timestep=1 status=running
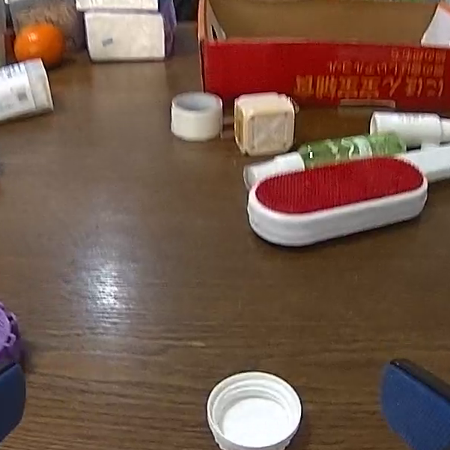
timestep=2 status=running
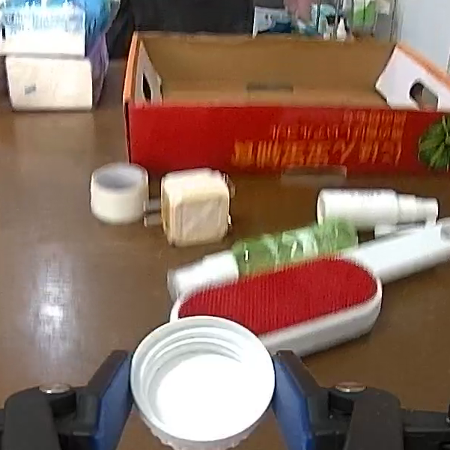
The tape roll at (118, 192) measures 44 millimetres across.
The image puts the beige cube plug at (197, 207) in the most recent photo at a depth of 386 millimetres.
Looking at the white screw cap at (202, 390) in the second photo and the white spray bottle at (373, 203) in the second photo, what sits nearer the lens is the white screw cap.
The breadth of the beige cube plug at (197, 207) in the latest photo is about 49 millimetres.
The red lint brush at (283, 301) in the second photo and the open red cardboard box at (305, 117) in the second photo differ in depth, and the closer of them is the red lint brush.
